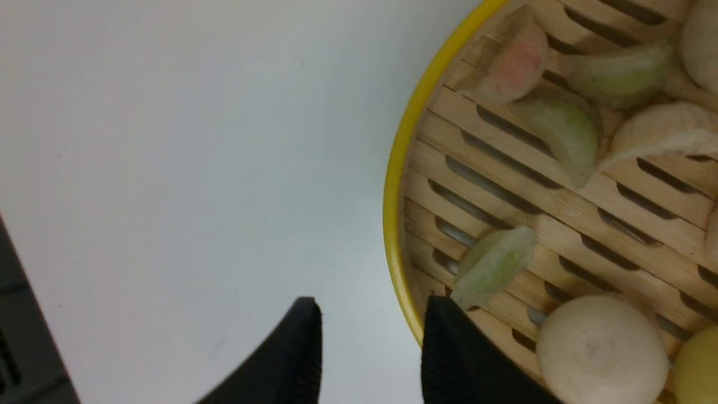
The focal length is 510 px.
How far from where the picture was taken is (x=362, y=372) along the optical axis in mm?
292

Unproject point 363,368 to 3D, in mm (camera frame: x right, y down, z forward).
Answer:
(1, 92, 291)

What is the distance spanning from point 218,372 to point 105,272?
95mm

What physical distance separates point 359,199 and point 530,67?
0.111 m

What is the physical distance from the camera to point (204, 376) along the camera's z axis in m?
0.311

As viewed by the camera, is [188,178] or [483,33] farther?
[188,178]

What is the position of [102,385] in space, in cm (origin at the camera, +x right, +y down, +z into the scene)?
(-16.6, 11.4, 32.8)

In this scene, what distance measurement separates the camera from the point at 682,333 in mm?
238

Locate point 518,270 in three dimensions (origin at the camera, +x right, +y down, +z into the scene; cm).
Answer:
(7.5, 3.0, 24.3)

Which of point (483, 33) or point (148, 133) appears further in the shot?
point (148, 133)

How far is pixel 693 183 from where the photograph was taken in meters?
0.228

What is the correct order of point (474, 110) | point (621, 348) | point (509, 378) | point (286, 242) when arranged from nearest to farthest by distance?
point (509, 378) → point (621, 348) → point (474, 110) → point (286, 242)

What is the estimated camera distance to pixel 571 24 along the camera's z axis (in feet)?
0.763

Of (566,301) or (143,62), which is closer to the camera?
(566,301)

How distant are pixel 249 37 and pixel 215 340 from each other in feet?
0.589

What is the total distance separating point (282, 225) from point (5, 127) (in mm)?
195

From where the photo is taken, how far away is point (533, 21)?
0.767 feet

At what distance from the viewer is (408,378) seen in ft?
0.944

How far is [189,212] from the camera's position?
0.303 metres

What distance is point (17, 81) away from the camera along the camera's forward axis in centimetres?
32.0

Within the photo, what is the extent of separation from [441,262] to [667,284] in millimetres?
104

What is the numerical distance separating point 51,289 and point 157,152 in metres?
0.119

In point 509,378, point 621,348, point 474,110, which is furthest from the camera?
point 474,110
